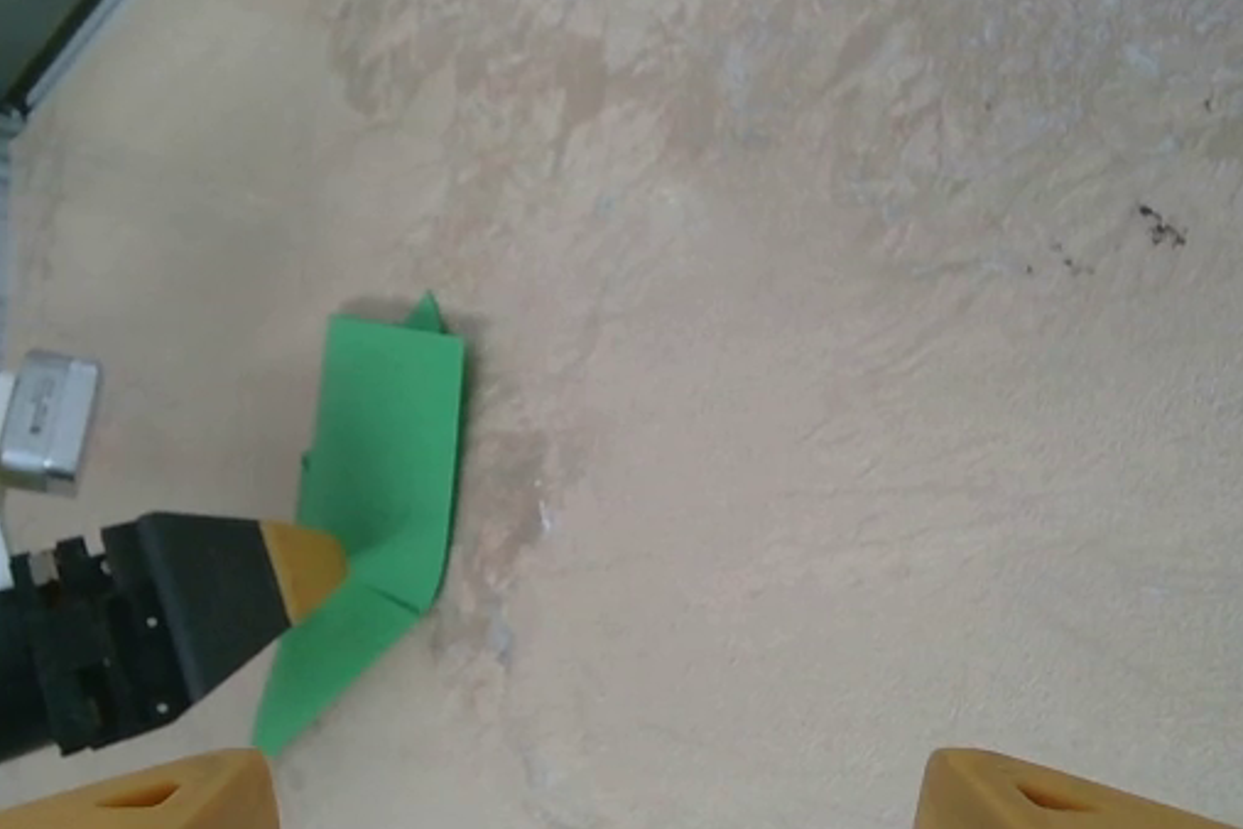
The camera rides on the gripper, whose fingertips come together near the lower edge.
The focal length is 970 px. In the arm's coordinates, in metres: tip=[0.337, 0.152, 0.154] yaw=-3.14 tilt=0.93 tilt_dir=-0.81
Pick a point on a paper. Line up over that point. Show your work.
Paper: at (393, 479)
Going straight down, the gripper lands at: (1072, 690)
Gap right in the picture ≈ -0.226 m
Gap up in the picture ≈ 0.061 m
Picture right, in the arm's axes = (cos(yaw), sin(yaw)) = (cos(-3.14), sin(-3.14)) = (-1.000, -0.002)
Picture up, in the arm's axes = (-sin(yaw), cos(yaw)) = (0.002, -1.000)
Move = gap right × picture right + gap up × picture up = -0.226 × (-1.000, -0.002) + 0.061 × (0.002, -1.000) = (0.226, -0.061) m
New position = tip + move = (0.337, 0.152) + (0.226, -0.061) = (0.563, 0.091) m
Distance to move = √(0.226² + (-0.061)²) = 0.234 m
Lined up before the move (within 0.02 m)? 0.234 ≥ 0.02, so no
